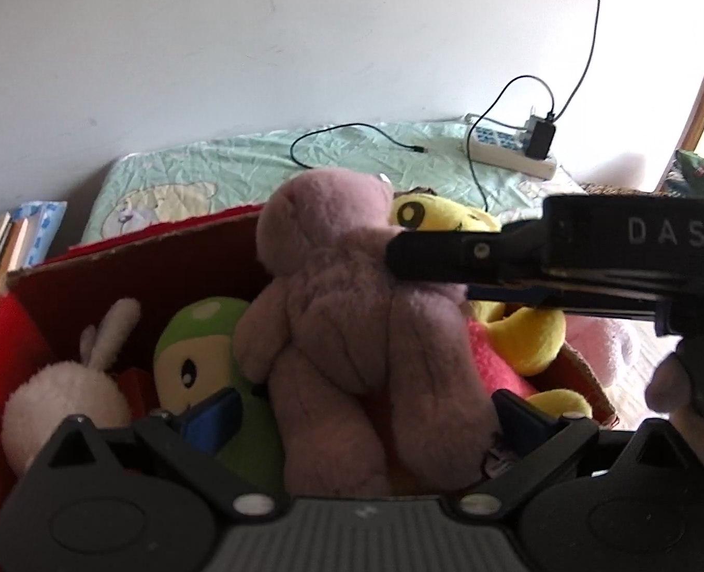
[INFO] measured depth of the power strip at (507, 151): 56.4 cm
[INFO] point-to-point distance the yellow striped plush at (528, 332)–the open red cardboard box at (124, 260): 21.6 cm
[INFO] range to the white rabbit plush at (67, 384): 13.6 cm
[INFO] the mauve plush bear at (347, 317) depth: 13.2 cm
[INFO] the surface at (420, 316) vs the green plush at (191, 353) farther: the green plush at (191, 353)
[INFO] the mauve plush bear at (347, 317) distance from the white rabbit plush at (67, 384): 13.3 cm
[INFO] distance to the green sheet at (254, 167) minus distance to the open red cardboard box at (124, 260): 31.4 cm
